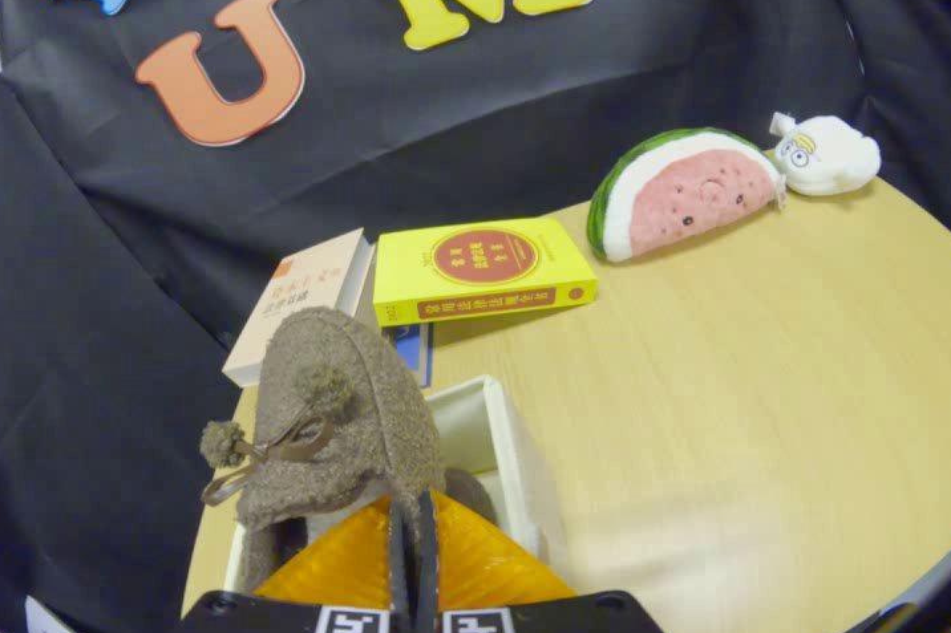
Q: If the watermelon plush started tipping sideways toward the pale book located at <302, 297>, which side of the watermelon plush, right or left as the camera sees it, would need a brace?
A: left
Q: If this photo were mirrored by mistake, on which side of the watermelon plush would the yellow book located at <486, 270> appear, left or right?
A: right
